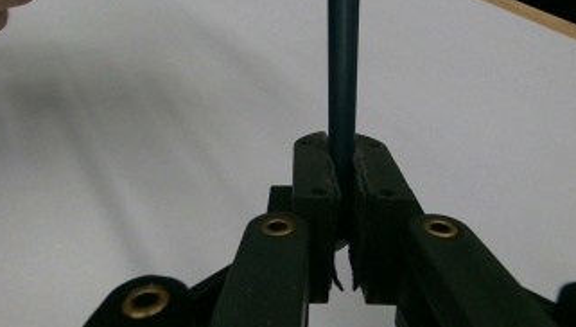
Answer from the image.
1. Compare the depth of the shaft near <341, 45> and the spot at pixel <165, 40>. Which is farther?
spot at pixel <165, 40>
2. Given 10 cm, is the spot at pixel <535, 202> nearer the camera than that? Write 1 for yes and 0 for no.
0
3. How far is the shaft near <341, 45> away from the spot at pixel <436, 85>? Measure in centimetres. Digits only.
21.9
